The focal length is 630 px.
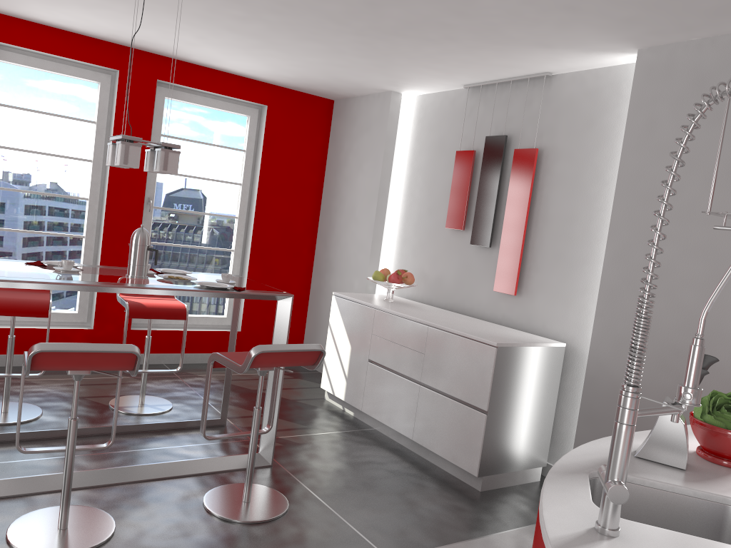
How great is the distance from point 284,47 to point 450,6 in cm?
159

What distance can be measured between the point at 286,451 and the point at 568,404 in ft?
5.84

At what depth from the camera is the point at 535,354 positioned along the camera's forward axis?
12.4 feet

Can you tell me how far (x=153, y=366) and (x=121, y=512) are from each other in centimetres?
267

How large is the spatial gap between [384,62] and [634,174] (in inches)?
76.3

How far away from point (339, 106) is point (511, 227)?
2.48 m

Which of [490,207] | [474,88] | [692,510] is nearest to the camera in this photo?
[692,510]

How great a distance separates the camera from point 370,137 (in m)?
5.60

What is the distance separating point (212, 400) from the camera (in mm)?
4707

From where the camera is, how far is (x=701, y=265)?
313 cm

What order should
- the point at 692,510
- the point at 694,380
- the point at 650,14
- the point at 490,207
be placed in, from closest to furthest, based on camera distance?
the point at 694,380 < the point at 692,510 < the point at 650,14 < the point at 490,207

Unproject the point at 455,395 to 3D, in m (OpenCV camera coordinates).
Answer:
(0.54, 0.74, 3.83)

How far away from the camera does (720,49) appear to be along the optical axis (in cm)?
312

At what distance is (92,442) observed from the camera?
3634 millimetres

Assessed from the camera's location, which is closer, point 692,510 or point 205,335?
point 692,510

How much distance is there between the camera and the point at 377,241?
5.51m

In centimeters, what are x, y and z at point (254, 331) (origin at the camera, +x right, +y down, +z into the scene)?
(-106, 55, 602)

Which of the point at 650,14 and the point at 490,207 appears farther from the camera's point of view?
the point at 490,207

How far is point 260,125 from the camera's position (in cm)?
589

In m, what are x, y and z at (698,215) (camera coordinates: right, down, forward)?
(1.66, -0.29, 3.16)

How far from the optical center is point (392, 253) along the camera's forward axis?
557 centimetres

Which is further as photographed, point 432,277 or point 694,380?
point 432,277

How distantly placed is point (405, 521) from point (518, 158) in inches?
98.9
